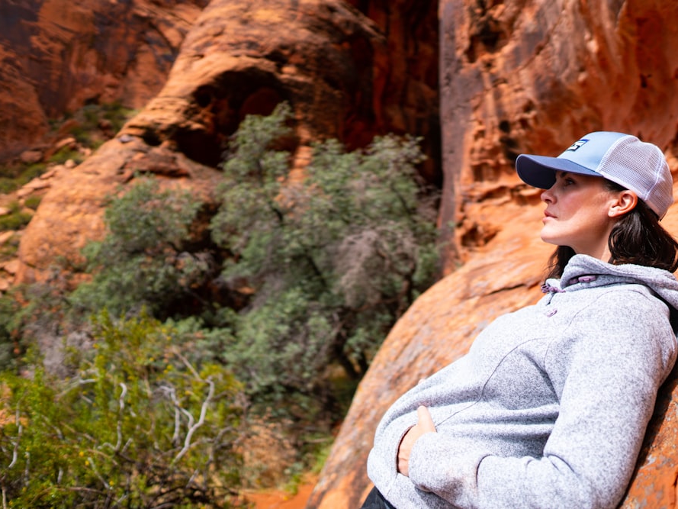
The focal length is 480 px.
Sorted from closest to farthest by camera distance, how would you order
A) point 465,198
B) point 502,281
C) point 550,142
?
point 502,281
point 550,142
point 465,198

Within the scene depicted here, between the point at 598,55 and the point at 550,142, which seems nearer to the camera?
the point at 598,55

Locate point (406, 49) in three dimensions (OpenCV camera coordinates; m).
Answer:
(1.59, -4.85, 11.25)

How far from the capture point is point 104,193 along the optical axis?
7.95 metres

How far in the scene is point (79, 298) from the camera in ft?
21.2

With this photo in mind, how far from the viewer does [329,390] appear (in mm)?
6383

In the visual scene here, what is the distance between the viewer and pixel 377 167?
713cm

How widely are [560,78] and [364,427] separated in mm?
3593

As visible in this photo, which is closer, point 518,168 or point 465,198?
point 518,168

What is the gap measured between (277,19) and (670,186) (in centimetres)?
941

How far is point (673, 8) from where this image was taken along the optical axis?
2.91 meters

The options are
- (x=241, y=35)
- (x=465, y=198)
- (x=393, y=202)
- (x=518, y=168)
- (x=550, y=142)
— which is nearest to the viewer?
(x=518, y=168)

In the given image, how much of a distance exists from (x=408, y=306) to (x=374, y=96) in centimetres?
587

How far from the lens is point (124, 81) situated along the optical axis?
11.4 m

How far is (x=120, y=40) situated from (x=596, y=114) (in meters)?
10.4

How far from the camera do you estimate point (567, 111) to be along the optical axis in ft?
14.8

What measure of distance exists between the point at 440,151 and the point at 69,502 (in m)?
10.1

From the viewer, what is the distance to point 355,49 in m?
10.1

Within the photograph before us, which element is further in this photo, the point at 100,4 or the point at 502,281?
the point at 100,4

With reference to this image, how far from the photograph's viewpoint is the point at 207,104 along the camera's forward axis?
8883 millimetres

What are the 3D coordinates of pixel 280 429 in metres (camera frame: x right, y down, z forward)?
(-0.67, 2.00, 5.50)

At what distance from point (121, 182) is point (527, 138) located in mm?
6408

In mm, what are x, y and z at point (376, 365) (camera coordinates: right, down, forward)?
(278, 823, 3524)
